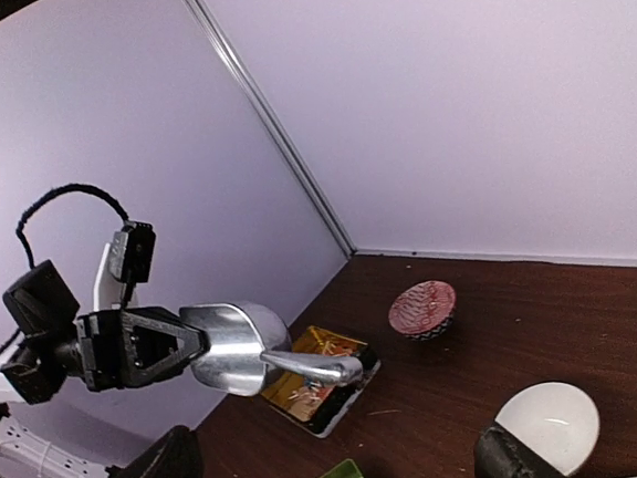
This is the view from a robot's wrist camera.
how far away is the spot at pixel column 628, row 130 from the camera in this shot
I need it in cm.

approximately 37.1 centimetres

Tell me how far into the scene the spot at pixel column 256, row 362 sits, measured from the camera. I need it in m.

approximately 0.199 metres

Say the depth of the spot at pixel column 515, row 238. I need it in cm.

approximately 62.4 centimetres

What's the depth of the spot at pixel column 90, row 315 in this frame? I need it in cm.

approximately 26.3 centimetres

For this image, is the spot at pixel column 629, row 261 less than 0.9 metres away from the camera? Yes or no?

yes

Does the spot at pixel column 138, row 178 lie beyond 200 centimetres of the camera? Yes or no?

no

